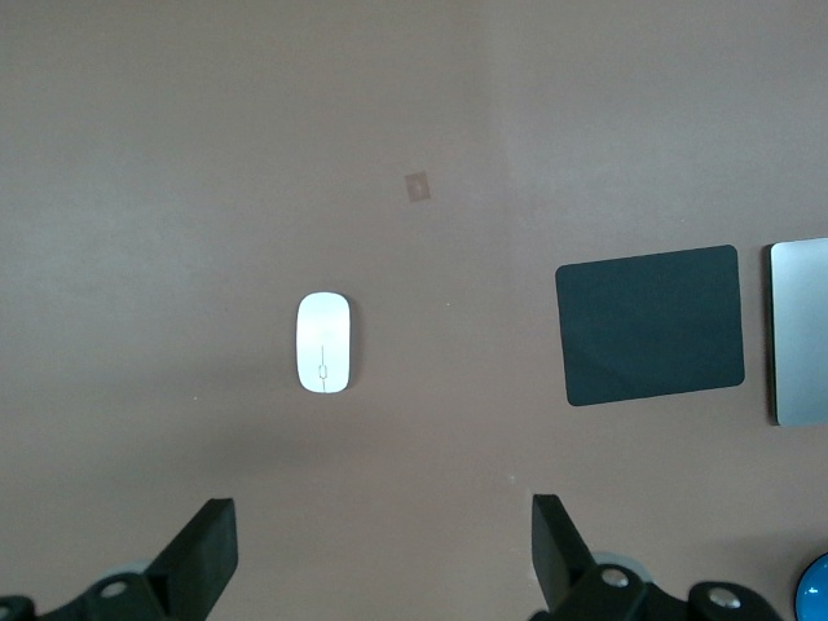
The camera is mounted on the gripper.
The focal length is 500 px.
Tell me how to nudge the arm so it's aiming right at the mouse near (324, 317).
Left 94 millimetres, then up 26 millimetres.
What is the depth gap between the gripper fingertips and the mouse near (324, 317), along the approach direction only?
Approx. 393 millimetres.
